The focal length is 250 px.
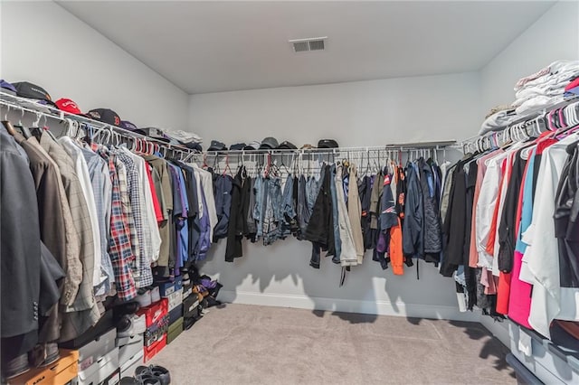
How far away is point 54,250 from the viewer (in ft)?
3.65

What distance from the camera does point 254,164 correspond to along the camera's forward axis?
3.11 m

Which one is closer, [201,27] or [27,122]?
[27,122]

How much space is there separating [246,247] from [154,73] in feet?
7.26

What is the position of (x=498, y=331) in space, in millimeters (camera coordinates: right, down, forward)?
(1917, 1276, 2305)

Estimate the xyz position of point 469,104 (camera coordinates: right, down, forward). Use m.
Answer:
(1.95, -0.95, 2.71)

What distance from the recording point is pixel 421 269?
2.75 metres

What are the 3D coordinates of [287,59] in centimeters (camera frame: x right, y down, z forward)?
(-2, -130, 244)

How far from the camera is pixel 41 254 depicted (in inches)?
39.4

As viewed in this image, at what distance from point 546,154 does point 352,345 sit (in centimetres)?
193

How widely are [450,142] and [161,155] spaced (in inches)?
111

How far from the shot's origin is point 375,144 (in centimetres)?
286

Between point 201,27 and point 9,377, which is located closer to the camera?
point 9,377

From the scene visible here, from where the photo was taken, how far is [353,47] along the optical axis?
224cm

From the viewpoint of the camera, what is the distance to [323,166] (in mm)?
2602

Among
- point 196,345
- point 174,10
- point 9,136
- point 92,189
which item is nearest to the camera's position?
point 9,136

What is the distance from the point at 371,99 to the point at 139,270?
2780 millimetres

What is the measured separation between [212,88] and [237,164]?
1.01 m

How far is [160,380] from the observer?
1.67 meters

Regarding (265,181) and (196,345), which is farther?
(265,181)

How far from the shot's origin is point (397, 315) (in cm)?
273

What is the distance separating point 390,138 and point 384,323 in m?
1.98

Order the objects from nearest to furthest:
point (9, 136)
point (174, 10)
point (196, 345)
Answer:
1. point (9, 136)
2. point (174, 10)
3. point (196, 345)
